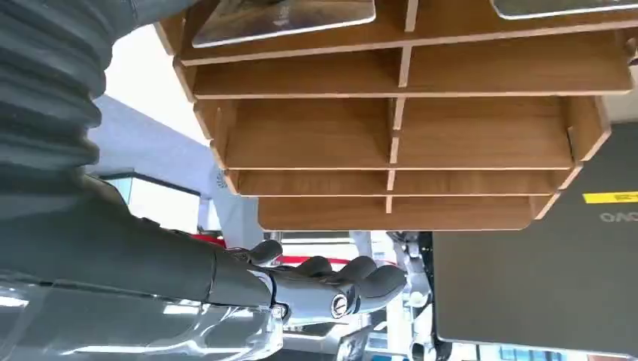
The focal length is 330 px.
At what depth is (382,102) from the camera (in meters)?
0.216

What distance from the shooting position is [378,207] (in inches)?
9.42

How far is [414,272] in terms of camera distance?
186.7 cm

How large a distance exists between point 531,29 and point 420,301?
187.3 cm

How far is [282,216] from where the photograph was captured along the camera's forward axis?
0.795 feet

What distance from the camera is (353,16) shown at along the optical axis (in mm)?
95

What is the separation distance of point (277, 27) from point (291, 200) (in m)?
0.158

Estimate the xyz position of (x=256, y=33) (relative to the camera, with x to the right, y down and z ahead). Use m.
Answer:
(-0.019, -0.046, 0.099)

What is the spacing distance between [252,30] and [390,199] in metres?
0.153

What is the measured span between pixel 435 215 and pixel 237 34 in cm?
18.6

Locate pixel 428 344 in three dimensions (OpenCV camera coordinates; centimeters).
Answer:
(58.1, 86.1, 172.4)

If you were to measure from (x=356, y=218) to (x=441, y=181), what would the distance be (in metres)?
0.064

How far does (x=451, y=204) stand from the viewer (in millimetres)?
235

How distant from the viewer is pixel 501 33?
127 mm

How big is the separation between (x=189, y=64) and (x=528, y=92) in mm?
156

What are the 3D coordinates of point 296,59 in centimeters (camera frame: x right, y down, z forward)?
(-1.2, -6.4, 16.8)

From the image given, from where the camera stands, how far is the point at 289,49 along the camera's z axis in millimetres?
136

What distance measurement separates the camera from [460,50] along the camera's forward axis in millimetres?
160
